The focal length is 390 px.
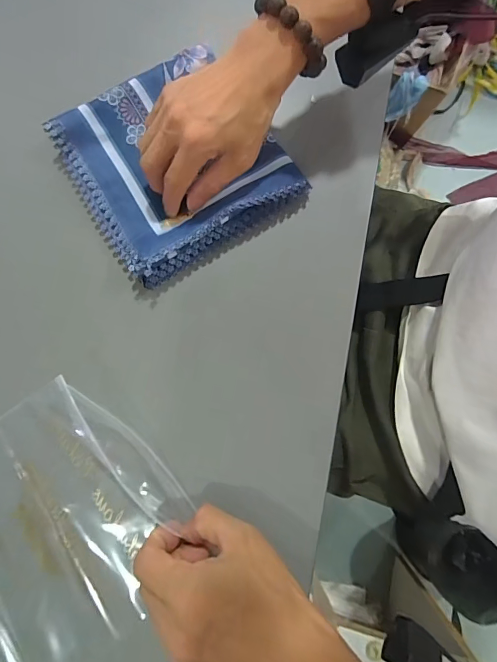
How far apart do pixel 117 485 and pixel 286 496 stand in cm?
14.3

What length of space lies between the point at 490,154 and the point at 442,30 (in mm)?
380

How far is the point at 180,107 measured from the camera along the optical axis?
0.888 ft

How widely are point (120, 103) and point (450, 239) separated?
0.387 metres

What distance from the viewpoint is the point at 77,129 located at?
13.28 inches

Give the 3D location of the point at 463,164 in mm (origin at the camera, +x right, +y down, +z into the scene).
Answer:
(620, -493, 1083)

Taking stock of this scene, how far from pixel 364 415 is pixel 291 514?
18.2 centimetres

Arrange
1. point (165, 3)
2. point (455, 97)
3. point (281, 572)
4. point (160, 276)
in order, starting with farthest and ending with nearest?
point (455, 97)
point (165, 3)
point (160, 276)
point (281, 572)

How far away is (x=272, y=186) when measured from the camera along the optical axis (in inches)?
13.48

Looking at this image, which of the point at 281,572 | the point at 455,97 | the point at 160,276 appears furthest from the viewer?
the point at 455,97

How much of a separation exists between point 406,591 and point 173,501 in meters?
0.897

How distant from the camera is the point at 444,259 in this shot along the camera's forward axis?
44.5cm

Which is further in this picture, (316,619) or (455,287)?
(455,287)

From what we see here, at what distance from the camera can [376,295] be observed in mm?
460

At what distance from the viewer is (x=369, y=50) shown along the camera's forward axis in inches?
11.36

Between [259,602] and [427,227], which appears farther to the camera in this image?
[427,227]

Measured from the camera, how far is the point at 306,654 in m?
0.286

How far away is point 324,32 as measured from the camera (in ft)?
0.853

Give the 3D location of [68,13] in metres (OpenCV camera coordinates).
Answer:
(-0.211, -0.371, 0.387)

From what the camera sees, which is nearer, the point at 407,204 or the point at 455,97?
the point at 407,204

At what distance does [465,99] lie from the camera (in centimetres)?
107.1

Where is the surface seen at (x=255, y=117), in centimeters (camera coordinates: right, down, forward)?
(0.5, -17.1, 28.5)

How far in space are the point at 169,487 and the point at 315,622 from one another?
0.139 meters
